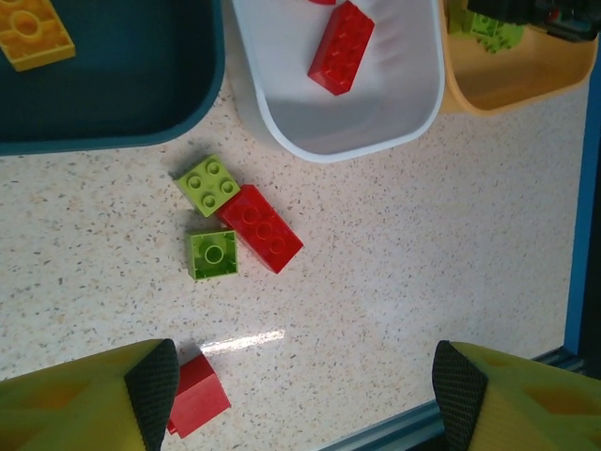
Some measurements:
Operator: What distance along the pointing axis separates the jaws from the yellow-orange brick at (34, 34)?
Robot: 0.144 m
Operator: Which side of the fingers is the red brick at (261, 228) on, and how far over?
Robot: 0.033 m to the left
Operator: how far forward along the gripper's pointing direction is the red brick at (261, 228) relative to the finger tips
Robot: 0.170 m
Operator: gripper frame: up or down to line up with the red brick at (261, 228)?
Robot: down
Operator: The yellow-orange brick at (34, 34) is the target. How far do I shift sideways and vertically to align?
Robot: 0.143 m to the left, then 0.076 m up
